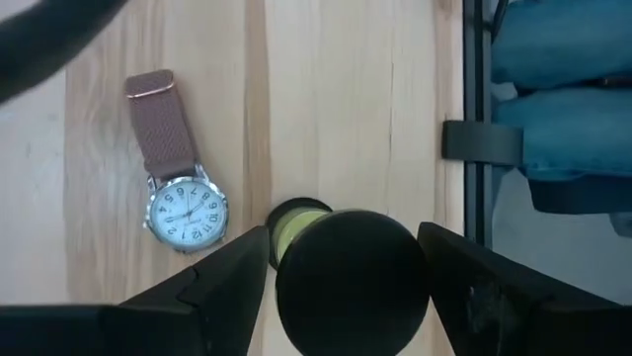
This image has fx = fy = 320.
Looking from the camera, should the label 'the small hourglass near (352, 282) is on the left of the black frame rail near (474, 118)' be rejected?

no

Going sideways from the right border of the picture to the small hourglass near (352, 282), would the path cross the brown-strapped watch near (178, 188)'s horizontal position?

no

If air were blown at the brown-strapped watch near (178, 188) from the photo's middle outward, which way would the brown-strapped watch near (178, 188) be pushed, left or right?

left

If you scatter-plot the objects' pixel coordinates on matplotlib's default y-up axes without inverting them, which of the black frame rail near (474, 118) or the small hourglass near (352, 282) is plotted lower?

the black frame rail

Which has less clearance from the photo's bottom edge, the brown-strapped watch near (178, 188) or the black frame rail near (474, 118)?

the brown-strapped watch

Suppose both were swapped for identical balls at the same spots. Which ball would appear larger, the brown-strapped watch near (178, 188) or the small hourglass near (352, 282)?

the small hourglass

